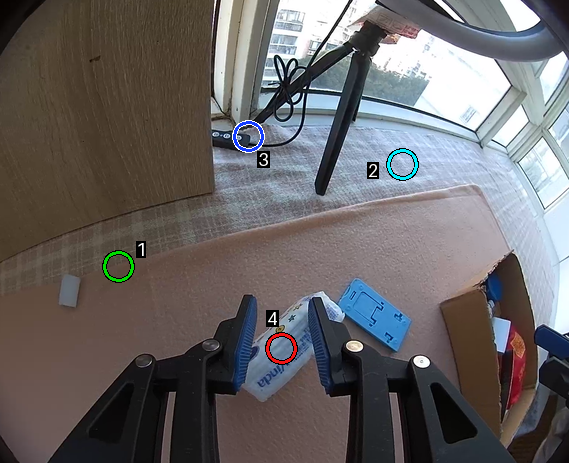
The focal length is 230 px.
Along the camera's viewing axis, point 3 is 10 inches out.
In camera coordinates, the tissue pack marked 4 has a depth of 4 inches.
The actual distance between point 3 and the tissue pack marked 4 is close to 9 inches.
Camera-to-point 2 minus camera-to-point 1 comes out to 6 inches.
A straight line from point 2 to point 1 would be 16 inches long.
